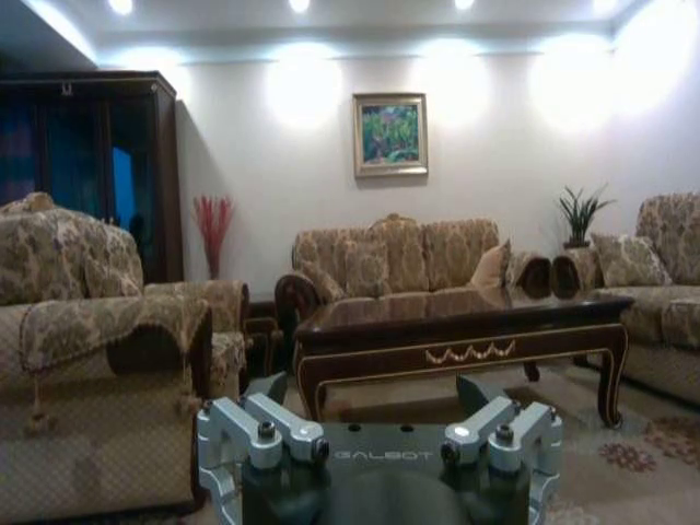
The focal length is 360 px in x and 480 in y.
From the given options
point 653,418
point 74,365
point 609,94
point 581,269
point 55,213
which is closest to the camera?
point 74,365

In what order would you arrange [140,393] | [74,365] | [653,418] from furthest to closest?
1. [653,418]
2. [140,393]
3. [74,365]

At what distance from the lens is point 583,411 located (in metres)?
1.97

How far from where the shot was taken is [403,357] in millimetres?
1685

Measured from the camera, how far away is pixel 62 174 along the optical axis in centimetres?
309.4

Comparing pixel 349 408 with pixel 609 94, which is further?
pixel 609 94

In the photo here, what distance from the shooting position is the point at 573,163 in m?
3.92

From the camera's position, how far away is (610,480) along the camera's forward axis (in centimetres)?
141.1

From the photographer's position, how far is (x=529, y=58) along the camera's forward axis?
3.87 metres

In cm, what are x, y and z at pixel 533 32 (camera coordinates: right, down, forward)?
(195.0, -190.1, 386.8)

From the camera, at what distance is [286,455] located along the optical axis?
0.442 ft

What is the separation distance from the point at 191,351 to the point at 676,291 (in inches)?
107.99

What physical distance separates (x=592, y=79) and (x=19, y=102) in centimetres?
560.6

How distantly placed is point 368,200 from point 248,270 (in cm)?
133.9

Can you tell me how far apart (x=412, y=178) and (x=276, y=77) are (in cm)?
161.9

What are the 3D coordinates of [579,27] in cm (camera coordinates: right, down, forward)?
(248.0, -195.7, 390.9)

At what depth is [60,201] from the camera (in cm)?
304.6

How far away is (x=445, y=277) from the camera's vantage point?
3.42 m

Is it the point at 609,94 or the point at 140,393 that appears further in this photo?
the point at 609,94

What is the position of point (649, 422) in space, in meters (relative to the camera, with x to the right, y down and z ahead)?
(1.514, 0.615, 1.811)

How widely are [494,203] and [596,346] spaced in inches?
88.88

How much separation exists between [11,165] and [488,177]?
4477 millimetres

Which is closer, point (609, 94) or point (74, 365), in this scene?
point (74, 365)
